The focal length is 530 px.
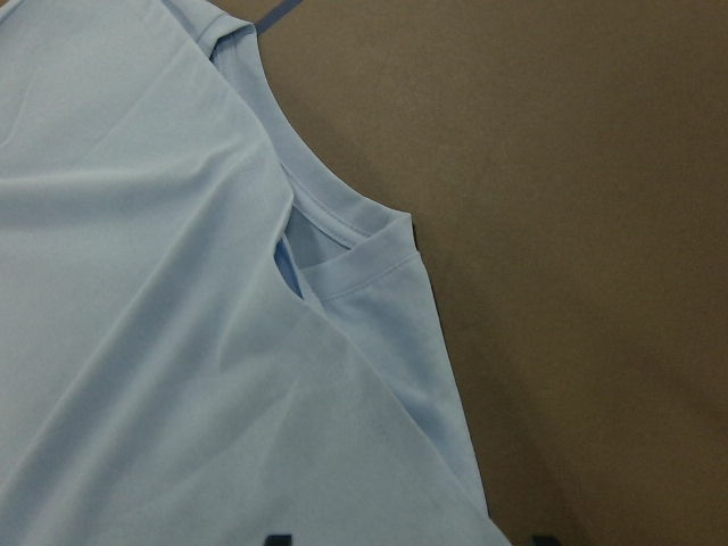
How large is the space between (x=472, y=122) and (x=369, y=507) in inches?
6.68

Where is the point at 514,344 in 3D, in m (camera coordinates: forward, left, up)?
(0.203, -0.058, -0.028)

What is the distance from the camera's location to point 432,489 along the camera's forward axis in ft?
0.64

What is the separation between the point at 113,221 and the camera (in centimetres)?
28.6

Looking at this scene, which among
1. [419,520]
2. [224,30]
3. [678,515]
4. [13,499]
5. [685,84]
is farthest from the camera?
[224,30]

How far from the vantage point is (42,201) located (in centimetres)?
30.8

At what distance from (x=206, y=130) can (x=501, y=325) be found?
0.617 feet

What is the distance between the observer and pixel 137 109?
0.31 meters

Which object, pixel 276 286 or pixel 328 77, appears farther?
pixel 328 77

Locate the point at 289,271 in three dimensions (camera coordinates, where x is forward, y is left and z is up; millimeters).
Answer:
(242, 35, 0)

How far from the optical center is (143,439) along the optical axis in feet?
0.78

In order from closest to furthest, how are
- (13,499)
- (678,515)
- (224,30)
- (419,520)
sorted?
(678,515) < (419,520) < (13,499) < (224,30)

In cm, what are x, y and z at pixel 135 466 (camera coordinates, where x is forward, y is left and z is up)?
(23.5, 10.3, -8.7)

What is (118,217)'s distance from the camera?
0.936 feet

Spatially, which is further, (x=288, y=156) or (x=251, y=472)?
(x=288, y=156)

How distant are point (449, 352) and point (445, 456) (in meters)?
0.04

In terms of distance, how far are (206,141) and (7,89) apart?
0.19 meters

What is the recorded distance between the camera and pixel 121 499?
0.760ft

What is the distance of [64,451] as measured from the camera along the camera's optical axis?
0.811 ft

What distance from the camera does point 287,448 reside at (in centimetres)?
21.6

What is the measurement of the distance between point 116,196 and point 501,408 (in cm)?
22.9

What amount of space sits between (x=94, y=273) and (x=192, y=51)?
0.457 feet

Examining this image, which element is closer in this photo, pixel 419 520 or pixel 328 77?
pixel 419 520
